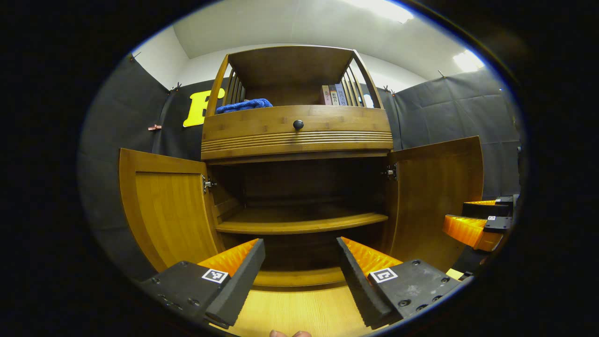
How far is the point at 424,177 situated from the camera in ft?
0.80

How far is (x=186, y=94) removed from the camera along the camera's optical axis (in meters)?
0.72

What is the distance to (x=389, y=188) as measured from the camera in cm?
37.8

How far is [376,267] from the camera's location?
75 millimetres

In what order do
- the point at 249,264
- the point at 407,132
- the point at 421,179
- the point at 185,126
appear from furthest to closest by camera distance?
the point at 407,132 → the point at 185,126 → the point at 421,179 → the point at 249,264

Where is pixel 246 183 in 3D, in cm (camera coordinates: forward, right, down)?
(73.8, -26.7, 7.1)

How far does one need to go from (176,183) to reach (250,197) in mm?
531

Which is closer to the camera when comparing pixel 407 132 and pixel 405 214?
pixel 405 214

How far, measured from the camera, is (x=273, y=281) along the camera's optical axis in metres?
0.43

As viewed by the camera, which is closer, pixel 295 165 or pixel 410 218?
pixel 410 218

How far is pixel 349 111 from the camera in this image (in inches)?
14.64

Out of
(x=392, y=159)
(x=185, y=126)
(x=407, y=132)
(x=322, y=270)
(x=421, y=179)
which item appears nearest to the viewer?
(x=421, y=179)

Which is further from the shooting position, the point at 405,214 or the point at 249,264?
the point at 405,214

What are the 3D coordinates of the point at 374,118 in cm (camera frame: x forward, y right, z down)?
(37.1, 21.9, -17.3)

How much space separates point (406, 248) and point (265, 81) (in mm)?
1037

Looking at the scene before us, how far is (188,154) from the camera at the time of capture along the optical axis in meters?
0.72

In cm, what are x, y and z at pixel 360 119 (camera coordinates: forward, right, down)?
(37.0, 17.3, -16.5)

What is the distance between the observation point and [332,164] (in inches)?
29.00

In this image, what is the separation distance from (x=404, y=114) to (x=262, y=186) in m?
1.31

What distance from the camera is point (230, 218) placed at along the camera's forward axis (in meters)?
0.47

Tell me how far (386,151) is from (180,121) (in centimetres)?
113.2

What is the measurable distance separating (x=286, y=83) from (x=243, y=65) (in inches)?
11.82

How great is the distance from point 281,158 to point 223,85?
900 millimetres
